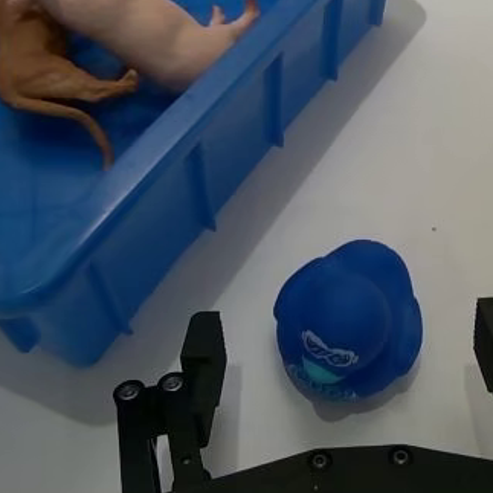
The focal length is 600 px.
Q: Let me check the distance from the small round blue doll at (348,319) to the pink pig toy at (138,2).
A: Around 14.2 centimeters.
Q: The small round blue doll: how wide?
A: Around 4.7 centimeters.
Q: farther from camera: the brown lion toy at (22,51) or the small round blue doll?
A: The brown lion toy.
